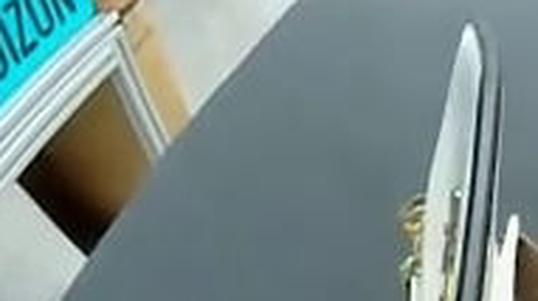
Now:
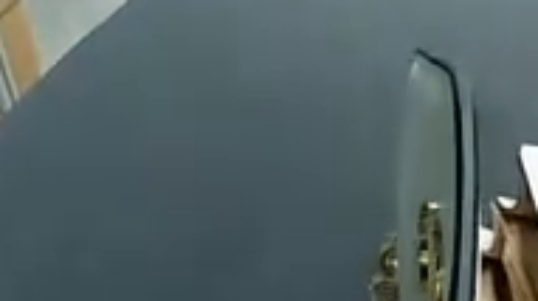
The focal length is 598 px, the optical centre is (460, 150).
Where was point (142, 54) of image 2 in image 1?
[262, 113]
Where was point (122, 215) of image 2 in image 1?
[247, 271]
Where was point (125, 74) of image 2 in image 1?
[248, 134]
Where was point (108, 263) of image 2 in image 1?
out of view
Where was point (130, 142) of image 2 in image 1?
[253, 203]
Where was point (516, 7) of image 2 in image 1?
out of view
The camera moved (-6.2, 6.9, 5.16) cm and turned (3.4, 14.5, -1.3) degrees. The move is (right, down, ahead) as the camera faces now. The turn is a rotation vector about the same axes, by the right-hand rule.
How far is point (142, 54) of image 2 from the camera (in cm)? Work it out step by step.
Same point in image 1: (262, 113)
Lens distortion: too large to triangulate
Estimated depth ~ 44.4 cm
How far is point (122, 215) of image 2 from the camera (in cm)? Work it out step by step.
Same point in image 1: (247, 271)
Lens distortion: too large to triangulate
Estimated depth ~ 29.7 cm
